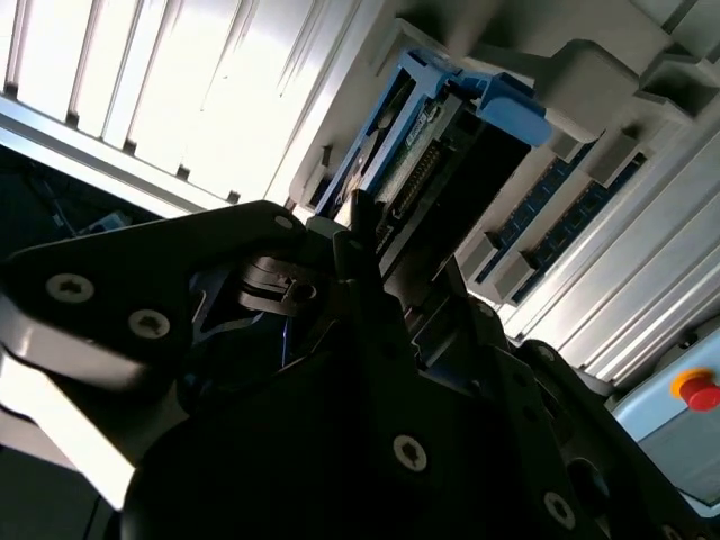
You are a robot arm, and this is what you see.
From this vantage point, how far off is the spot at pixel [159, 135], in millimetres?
Approximately 313 millimetres.
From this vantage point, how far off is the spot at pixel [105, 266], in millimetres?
Approximately 76 millimetres.
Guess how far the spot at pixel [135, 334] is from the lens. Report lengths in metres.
Approximately 0.068 metres.
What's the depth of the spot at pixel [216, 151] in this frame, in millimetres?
Approximately 320 millimetres.
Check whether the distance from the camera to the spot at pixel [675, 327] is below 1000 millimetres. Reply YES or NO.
YES.
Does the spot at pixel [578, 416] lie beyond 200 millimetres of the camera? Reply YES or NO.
NO.
